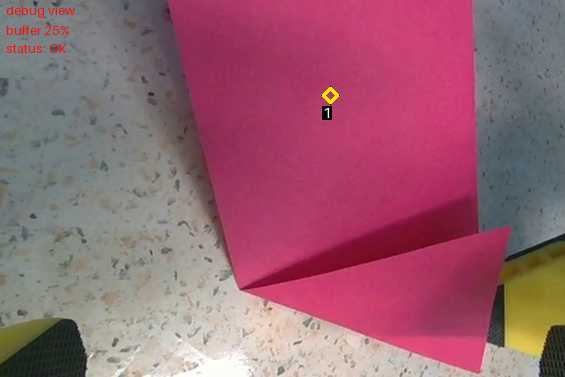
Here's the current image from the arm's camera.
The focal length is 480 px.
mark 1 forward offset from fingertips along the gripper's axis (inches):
2.6
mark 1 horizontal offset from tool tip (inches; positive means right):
+0.2
